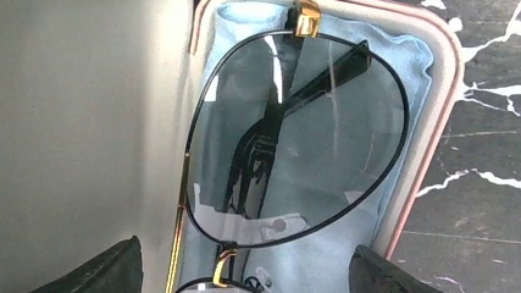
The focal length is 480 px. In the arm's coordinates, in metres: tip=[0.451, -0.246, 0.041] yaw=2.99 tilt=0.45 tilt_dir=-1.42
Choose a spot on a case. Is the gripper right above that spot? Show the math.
Case: pixel (62, 49)
Going straight down, the gripper lands at: (241, 246)
Error right in the picture: about -0.031 m
Error up in the picture: about 0.065 m
Picture right, in the arm's axes = (cos(yaw), sin(yaw)) = (cos(2.99), sin(2.99)) = (-0.989, 0.151)
Picture up, in the arm's axes = (-sin(yaw), cos(yaw)) = (-0.151, -0.989)
Move = error right * picture right + error up * picture up = -0.031 * (-0.989, 0.151) + 0.065 * (-0.151, -0.989) = (0.021, -0.069) m
Target = tip + move = (0.451, -0.246) + (0.021, -0.069) = (0.472, -0.315) m
Length of the move = sqrt(0.021^2 + (-0.069)^2) = 0.072 m
Lined up (within 0.02 m)? 0.072 >= 0.02, so no
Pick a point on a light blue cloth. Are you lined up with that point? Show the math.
Light blue cloth: pixel (306, 269)
Going straight down, the gripper lands at: (241, 246)
Error right in the picture: about 0.022 m
Error up in the picture: about -0.010 m
Picture right, in the arm's axes = (cos(yaw), sin(yaw)) = (cos(2.99), sin(2.99)) = (-0.989, 0.151)
Picture up, in the arm's axes = (-sin(yaw), cos(yaw)) = (-0.151, -0.989)
Move = error right * picture right + error up * picture up = 0.022 * (-0.989, 0.151) + (-0.010) * (-0.151, -0.989) = (-0.020, 0.013) m
Target = tip + move = (0.451, -0.246) + (-0.020, 0.013) = (0.431, -0.233) m
Length of the move = sqrt((-0.020)^2 + 0.013^2) = 0.024 m
Lined up (within 0.02 m)? 0.024 >= 0.02, so no
